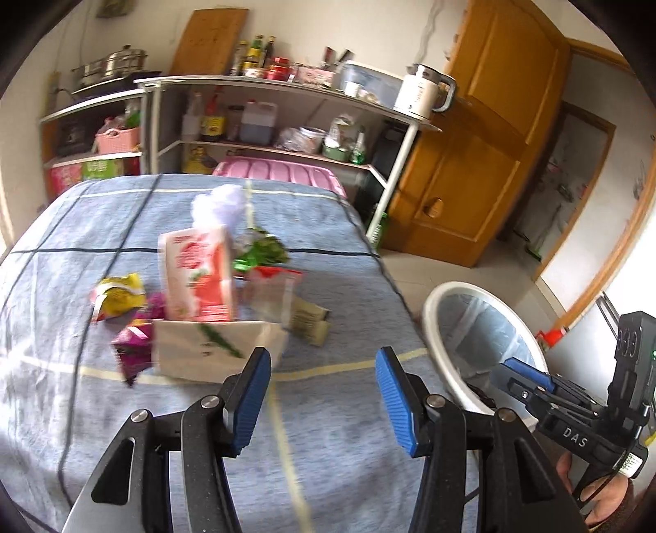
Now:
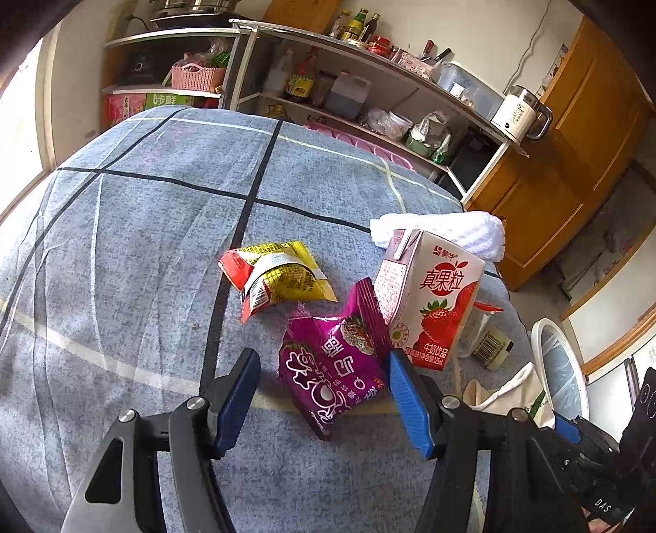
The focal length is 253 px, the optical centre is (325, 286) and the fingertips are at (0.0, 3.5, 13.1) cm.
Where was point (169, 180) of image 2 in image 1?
[73, 249]
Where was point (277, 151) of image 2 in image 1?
[150, 204]
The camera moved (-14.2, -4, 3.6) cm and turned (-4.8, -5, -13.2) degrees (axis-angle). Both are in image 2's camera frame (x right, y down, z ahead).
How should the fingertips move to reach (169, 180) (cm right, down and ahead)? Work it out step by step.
Same point in image 1: (73, 249)
Lens distortion: too large to triangulate
Depth by eye ~ 17.4 cm
Right of the camera ~ -13.5 cm
Down from the camera ~ -9.2 cm
Offset = (right, down, depth) - fingertips = (-13.5, -9.2, 17.4) - (0.0, 3.5, 13.1) = (-13.5, -12.7, 4.3) cm
Would the fingertips close on that exact spot? no
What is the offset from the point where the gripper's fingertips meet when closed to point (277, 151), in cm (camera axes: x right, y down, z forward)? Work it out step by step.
Same point in image 1: (150, 204)
Lens distortion: too large to triangulate
Depth by eye ~ 26.4 cm
Right of the camera ~ -5.6 cm
Down from the camera ~ -16.0 cm
Offset = (right, down, depth) - fingertips = (-5.6, -16.0, 26.4) - (0.0, 3.5, 13.1) = (-5.6, -19.5, 13.3) cm
Would the fingertips close on that exact spot? no
